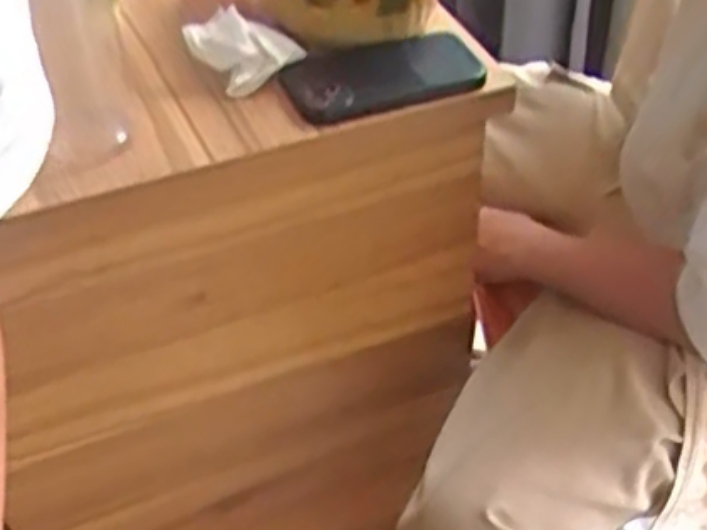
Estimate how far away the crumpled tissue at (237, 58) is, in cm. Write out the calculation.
Edge pixels: (227, 96), (300, 45)
Physical size ≈ 6.8 cm
Apparent size = sqrt((300 - 227)^2 + (96 - 45)^2) = 89 px
Focal length ≈ 970 px
Distance from the camera = focal length * physical size / apparent size = 970 * 6.8 / 89 = 74.1 cm
